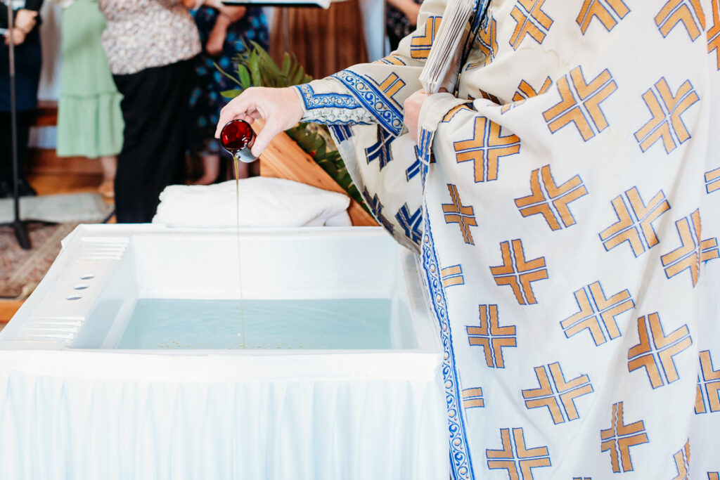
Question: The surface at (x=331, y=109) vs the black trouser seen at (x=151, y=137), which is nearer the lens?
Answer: surface at (x=331, y=109)

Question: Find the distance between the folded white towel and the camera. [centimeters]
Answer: 225

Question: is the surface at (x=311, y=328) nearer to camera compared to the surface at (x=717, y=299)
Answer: Nope.

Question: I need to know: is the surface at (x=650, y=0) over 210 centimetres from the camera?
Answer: Nope.

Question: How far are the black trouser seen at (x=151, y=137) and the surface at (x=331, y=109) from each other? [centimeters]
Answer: 197

